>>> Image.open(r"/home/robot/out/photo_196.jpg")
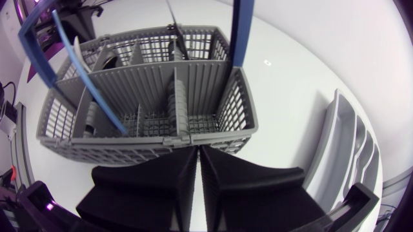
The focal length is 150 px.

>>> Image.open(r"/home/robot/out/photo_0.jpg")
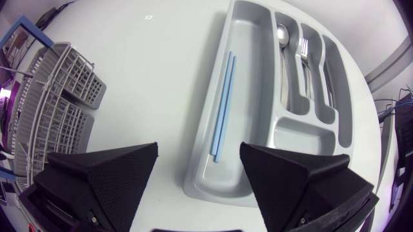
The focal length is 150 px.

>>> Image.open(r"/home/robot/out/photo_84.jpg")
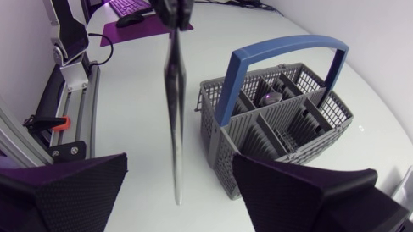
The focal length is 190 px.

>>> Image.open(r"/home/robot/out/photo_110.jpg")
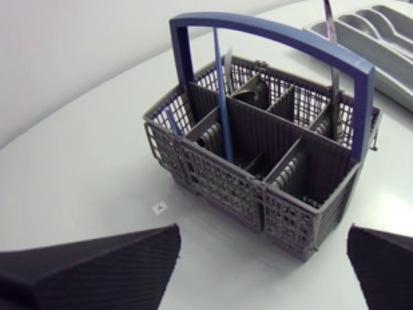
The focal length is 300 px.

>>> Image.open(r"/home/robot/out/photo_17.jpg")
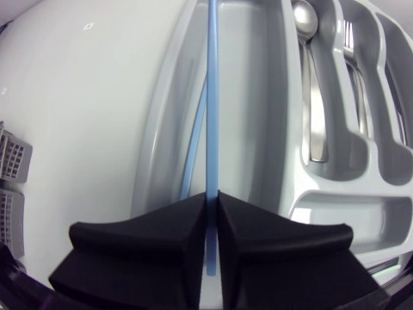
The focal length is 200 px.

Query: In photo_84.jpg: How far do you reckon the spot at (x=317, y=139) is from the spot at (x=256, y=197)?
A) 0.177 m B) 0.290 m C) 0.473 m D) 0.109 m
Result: A)
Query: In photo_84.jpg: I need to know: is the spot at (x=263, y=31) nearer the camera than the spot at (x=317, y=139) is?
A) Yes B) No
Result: B)
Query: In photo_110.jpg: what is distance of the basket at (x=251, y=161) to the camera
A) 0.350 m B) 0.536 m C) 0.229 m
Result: A)
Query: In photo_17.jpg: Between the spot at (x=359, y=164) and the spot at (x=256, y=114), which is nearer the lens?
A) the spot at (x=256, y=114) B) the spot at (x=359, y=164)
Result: B)
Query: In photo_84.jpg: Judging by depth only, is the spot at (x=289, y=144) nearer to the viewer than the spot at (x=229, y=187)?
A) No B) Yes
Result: A)
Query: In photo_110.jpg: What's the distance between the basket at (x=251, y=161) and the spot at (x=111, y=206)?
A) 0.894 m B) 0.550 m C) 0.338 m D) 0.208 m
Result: D)
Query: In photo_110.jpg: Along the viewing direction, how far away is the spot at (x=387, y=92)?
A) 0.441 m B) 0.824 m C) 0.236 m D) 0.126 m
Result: A)
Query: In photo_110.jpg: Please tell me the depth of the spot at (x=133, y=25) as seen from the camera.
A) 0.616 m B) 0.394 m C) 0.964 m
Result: A)
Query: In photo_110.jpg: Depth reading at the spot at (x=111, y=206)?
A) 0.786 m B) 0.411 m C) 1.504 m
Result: B)
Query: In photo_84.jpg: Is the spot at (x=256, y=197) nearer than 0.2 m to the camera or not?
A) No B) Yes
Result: B)
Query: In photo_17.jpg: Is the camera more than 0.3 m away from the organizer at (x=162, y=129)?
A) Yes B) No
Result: B)
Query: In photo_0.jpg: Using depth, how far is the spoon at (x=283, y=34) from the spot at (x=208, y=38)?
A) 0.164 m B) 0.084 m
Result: A)
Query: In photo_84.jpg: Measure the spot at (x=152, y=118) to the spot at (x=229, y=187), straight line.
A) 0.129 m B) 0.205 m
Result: B)
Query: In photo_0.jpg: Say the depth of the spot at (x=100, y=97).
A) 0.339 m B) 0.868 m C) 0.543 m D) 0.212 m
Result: D)
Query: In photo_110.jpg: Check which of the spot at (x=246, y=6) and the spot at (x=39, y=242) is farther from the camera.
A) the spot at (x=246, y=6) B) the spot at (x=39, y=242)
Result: A)
